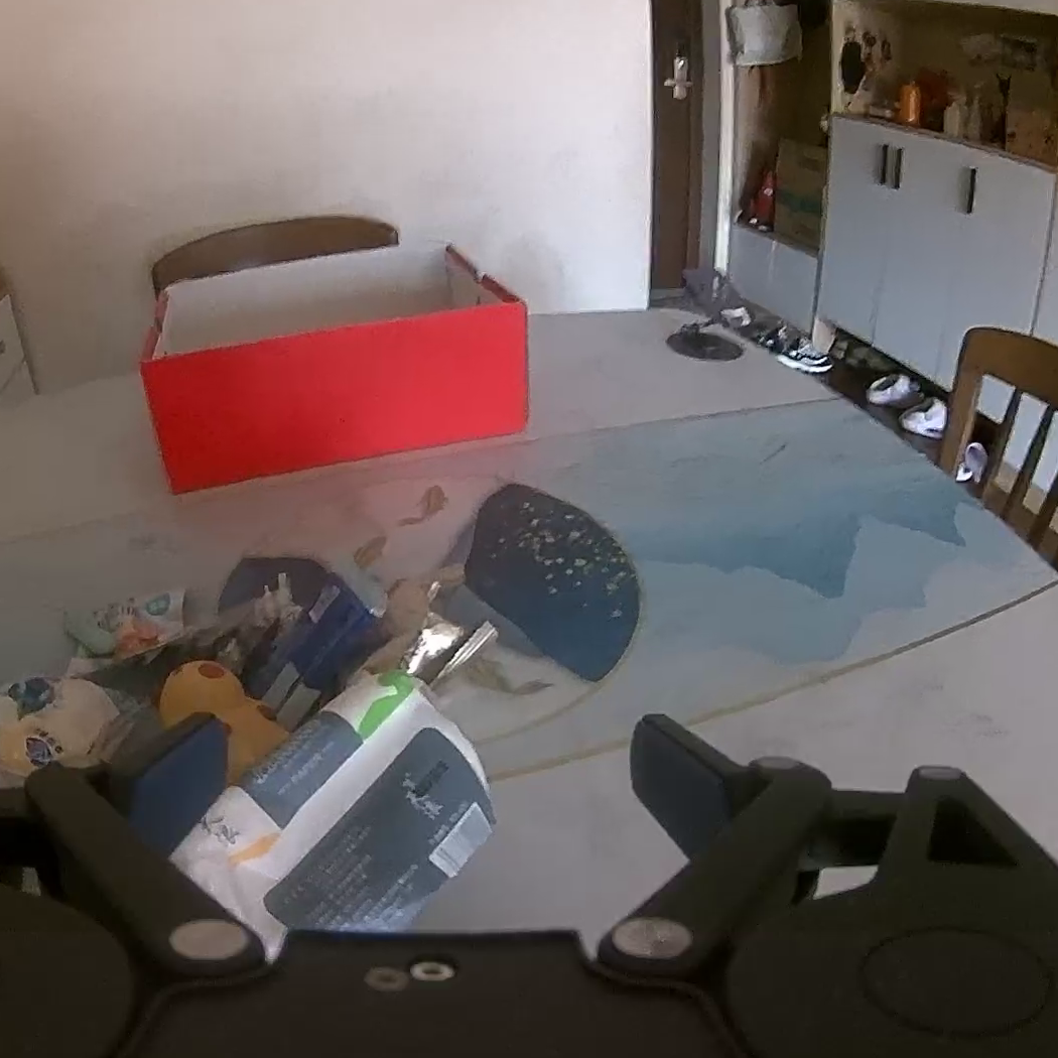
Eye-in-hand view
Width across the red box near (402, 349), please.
277 millimeters.
